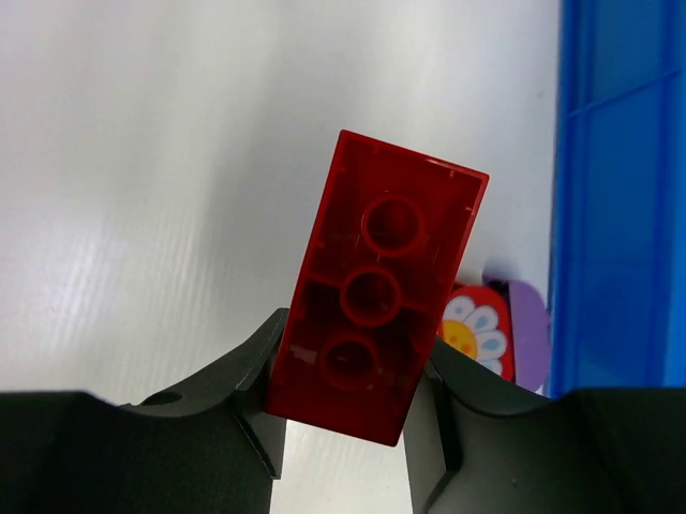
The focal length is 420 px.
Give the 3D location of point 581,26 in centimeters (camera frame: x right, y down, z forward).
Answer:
(12.6, -12.9, 22.8)

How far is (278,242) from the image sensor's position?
0.225 meters

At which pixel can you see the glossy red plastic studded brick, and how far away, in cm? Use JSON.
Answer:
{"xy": [375, 321], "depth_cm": 8.8}

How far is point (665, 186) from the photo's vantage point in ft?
0.557

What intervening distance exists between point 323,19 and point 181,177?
0.111 metres

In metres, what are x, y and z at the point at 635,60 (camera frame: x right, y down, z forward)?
(0.129, -0.092, 0.190)

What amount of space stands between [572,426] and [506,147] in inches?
9.19

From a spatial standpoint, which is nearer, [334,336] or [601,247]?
[334,336]

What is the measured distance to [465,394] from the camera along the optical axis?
0.239 feet

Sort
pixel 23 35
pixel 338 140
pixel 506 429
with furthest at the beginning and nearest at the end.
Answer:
1. pixel 23 35
2. pixel 338 140
3. pixel 506 429

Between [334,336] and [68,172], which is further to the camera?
[68,172]

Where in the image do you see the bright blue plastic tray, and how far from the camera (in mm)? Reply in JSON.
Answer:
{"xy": [622, 161], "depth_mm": 198}

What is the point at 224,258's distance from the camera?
0.221 m

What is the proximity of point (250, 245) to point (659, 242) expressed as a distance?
188 mm

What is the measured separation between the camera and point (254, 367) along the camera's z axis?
3.70 inches

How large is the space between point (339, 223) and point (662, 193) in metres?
0.156

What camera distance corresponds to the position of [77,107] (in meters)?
0.206

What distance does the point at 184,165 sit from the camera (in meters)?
0.215

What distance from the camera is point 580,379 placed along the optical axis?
0.741 ft
